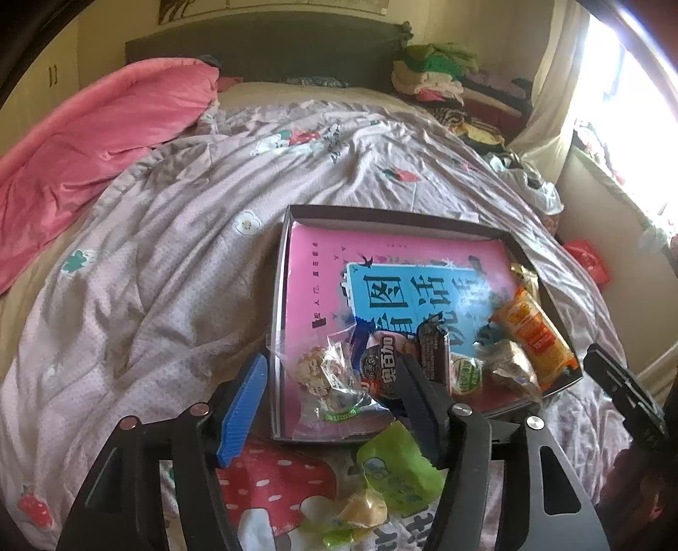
Prompt: I'm trying to figure out how much farther back the spot at (511,179) is than the spot at (250,262). Any idea in cm? Return JSON.
Response: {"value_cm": 81.3}

Prompt: Estimate the camera's range to the spot at (323,336). [cm] Return JSON.
Response: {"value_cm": 20.8}

Prompt: Looking at this photo, what's the depth of the spot at (295,484) in cm? Return JSON.
Response: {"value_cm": 13.0}

